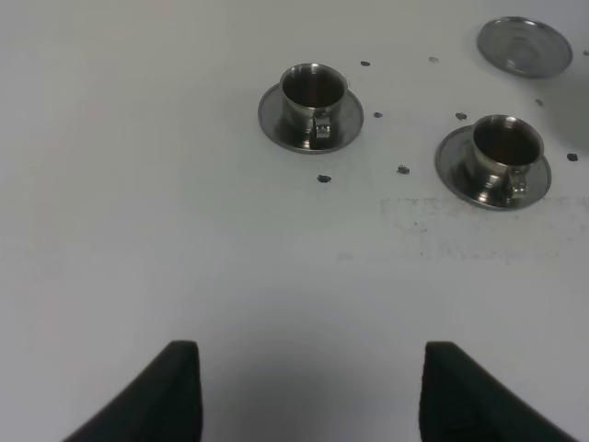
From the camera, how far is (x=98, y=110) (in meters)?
0.52

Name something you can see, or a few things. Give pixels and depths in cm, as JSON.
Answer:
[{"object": "pot", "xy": [505, 152], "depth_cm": 46.7}, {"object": "flat steel disc", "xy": [525, 44], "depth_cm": 60.9}]

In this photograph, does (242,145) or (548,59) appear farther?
(548,59)

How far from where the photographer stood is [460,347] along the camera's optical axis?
0.40 meters

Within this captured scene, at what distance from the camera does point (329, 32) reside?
612mm

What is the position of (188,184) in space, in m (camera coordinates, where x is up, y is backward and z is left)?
(0.034, -0.474, 0.094)

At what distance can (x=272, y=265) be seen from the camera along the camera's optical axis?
1.414 ft

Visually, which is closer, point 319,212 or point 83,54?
point 319,212

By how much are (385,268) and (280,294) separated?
85 mm

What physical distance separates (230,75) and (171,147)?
0.11m

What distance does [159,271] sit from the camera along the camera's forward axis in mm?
421

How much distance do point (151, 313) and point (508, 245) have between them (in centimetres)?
28.4

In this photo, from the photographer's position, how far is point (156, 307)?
40.3 cm

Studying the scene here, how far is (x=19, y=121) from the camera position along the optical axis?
0.51 metres

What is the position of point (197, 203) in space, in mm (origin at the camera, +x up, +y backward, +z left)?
(17, -462, 85)

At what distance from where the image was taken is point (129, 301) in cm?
40.4

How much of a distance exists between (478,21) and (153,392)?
2.109 feet

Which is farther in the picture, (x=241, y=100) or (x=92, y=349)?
(x=241, y=100)
